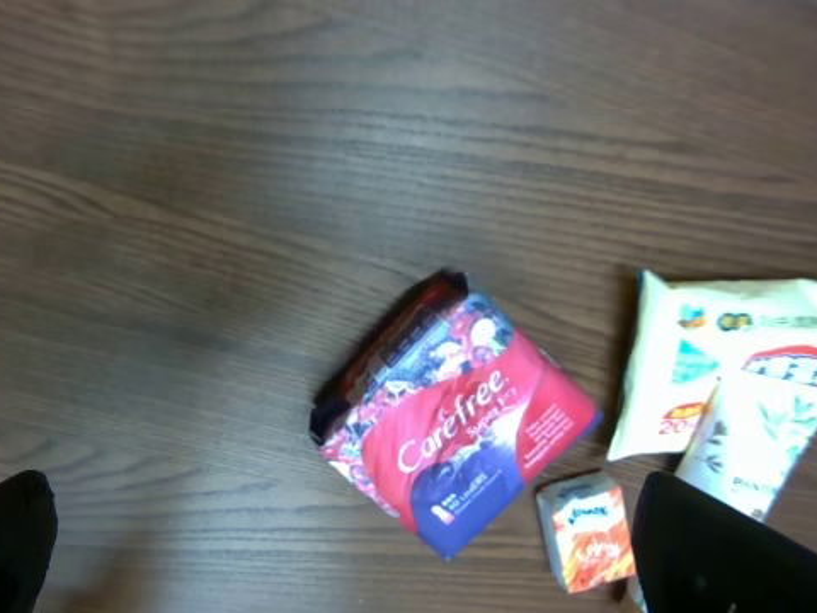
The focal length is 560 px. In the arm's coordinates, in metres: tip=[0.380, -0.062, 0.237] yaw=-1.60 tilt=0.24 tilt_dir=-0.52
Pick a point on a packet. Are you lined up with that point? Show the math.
Packet: pixel (451, 409)
Where the gripper would land: (285, 266)
Offset right in the picture ≈ 0.088 m
Offset up in the picture ≈ -0.068 m
Picture right, in the arm's axes = (cos(yaw), sin(yaw)) = (cos(-1.60), sin(-1.60)) = (-0.029, -1.000)
Picture up, in the arm's axes = (-sin(yaw), cos(yaw)) = (1.000, -0.029)
Move = offset right × picture right + offset up × picture up = 0.088 × (-0.029, -1.000) + (-0.068) × (1.000, -0.029) = (-0.071, -0.086) m
New position = tip + move = (0.380, -0.062) + (-0.071, -0.086) = (0.309, -0.148) m
Distance to move = √((-0.071)² + (-0.086)²) = 0.112 m
Lined up (within 0.02 m)? 0.112 ≥ 0.02, so no
